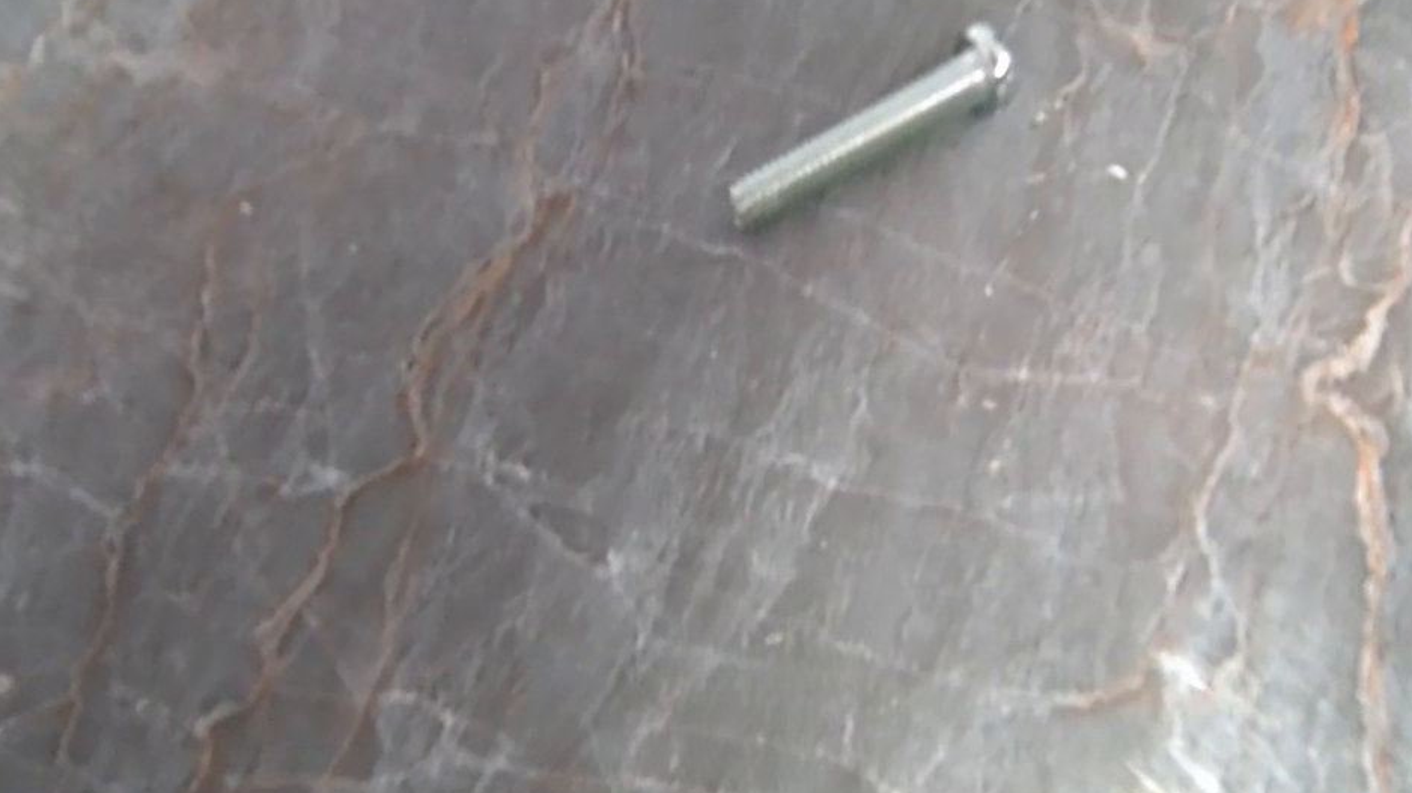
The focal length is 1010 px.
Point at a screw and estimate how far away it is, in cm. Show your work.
Position in the image: (965, 82)
Opposite edges: (738, 226), (1006, 50)
Size in the image = √((1006 - 738)² + (226 - 50)²) = 321 px
Real size ≈ 3.4 cm
Depth = focal length · real size / size in the image = 1010 · 3.4 / 321 = 10.7 cm
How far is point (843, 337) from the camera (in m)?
0.110
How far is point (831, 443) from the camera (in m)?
0.109
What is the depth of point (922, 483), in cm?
10.8
